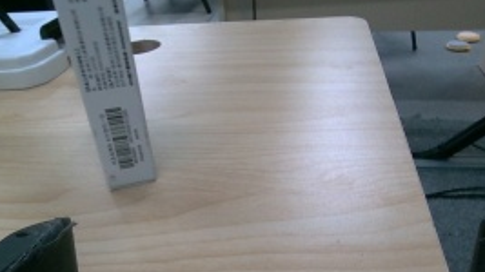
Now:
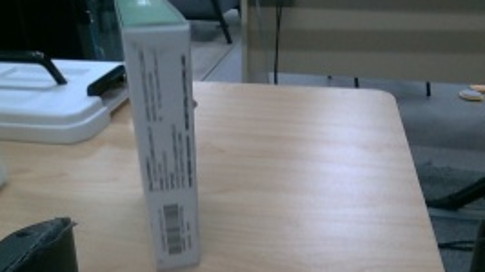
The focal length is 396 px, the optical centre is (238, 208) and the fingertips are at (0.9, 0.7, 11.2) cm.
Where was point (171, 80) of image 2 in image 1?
out of view
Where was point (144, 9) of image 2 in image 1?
out of view
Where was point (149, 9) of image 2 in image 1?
out of view
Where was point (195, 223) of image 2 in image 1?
[144, 131]
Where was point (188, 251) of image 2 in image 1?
[140, 164]
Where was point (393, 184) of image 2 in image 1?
[363, 95]
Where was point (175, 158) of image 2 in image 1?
[109, 50]
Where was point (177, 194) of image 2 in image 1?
[117, 95]
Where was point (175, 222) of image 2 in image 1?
[121, 129]
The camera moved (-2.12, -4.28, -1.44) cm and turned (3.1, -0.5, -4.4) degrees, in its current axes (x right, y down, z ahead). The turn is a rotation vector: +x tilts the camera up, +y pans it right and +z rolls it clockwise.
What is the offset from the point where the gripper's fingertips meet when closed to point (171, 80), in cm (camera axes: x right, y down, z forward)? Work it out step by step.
Match in image 1: out of view, so can't triangulate
Depth by eye ≈ 18.1 cm
Right of the camera = (x − centre x) × depth / focal length = (171 − 238) × 18.1 / 396 = -3.1 cm
Down from the camera = (y − centre y) × depth / focal length = (80 − 208) × 18.1 / 396 = -5.9 cm
From the fingertips = (right, down, depth) − fingertips = (-3.1, -5.9, 18.1) − (0.9, 0.7, 11.2) = (-4.0, -6.6, 6.9) cm
Between the fingers? no
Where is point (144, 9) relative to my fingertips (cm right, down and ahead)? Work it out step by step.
Match in image 1: out of view, so can't triangulate
Depth by eye ≈ 18.0 cm
Right of the camera = (x − centre x) × depth / focal length = (144 − 238) × 18.0 / 396 = -4.3 cm
Down from the camera = (y − centre y) × depth / focal length = (9 − 208) × 18.0 / 396 = -9.0 cm
From the fingertips = (right, down, depth) − fingertips = (-4.3, -9.0, 18.0) − (0.9, 0.7, 11.2) = (-5.2, -9.7, 6.8) cm
Between the fingers? no
